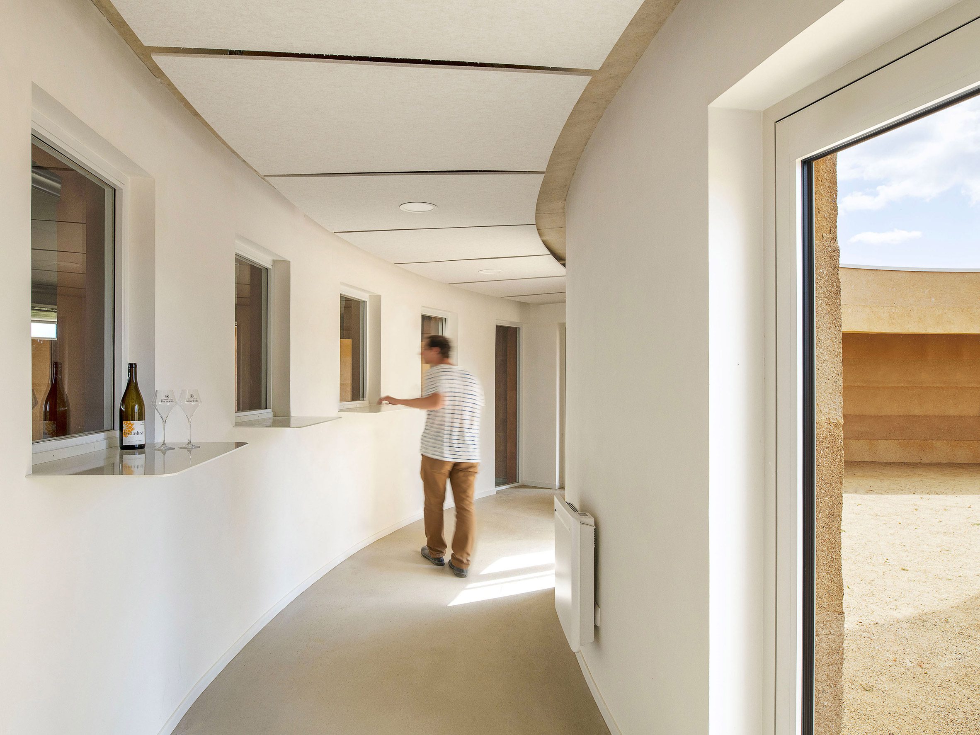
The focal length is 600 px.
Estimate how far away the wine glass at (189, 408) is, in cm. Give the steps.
Edge pixels: (188, 389), (188, 448)
Physical size ≈ 20.3 cm
Size in pixels = 448 − 389 = 59 px
Depth = focal length × physical size / size in pixels = 600 × 20.3 / 59 = 206.4 cm
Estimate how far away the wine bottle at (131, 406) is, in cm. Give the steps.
Edge pixels: (132, 362), (131, 449)
Physical size ≈ 28.8 cm
Size in pixels = √((132 − 131)² + (449 − 362)²) = 87 px
Depth = focal length × physical size / size in pixels = 600 × 28.8 / 87 = 198.6 cm
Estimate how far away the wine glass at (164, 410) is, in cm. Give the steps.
Edge pixels: (164, 389), (164, 450)
Physical size ≈ 19.9 cm
Size in pixels = 450 − 389 = 61 px
Depth = focal length × physical size / size in pixels = 600 × 19.9 / 61 = 195.7 cm
